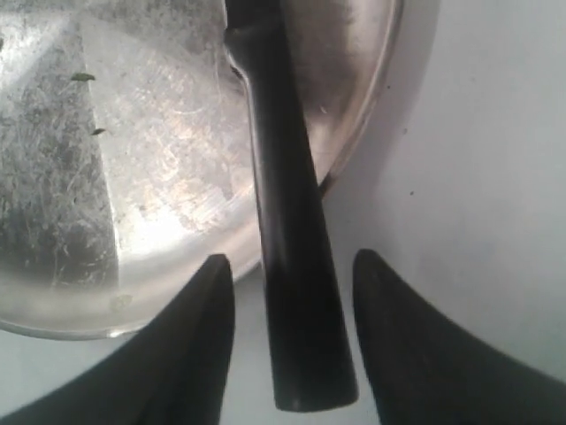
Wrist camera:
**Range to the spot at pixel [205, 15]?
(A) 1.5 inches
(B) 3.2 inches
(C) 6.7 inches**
(C)

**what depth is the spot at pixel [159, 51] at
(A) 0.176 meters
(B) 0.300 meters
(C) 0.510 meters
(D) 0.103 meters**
(A)

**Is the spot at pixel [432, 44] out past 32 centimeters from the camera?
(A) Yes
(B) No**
(B)

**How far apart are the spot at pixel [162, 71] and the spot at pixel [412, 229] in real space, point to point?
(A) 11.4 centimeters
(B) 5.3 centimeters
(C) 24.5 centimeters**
(A)

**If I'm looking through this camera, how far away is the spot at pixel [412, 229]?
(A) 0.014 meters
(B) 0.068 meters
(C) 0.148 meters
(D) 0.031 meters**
(C)

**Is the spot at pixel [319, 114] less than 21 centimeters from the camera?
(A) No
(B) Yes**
(B)

